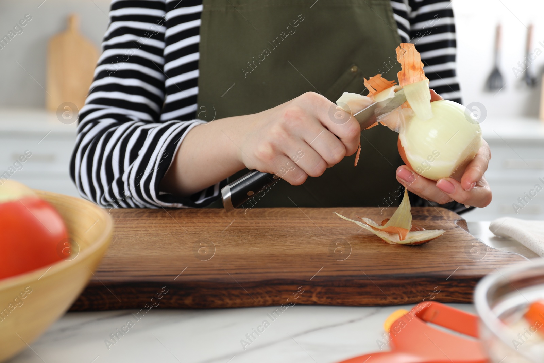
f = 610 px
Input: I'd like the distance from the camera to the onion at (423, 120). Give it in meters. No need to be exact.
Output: About 0.47 m.
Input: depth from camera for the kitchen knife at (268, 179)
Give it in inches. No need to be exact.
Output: About 22 in.
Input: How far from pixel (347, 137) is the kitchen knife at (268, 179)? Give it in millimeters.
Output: About 92 mm.
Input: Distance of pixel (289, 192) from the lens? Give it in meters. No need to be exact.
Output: About 0.67 m.
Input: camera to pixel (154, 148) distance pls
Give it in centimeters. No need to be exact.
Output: About 58 cm.
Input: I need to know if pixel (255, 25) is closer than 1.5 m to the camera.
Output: Yes.
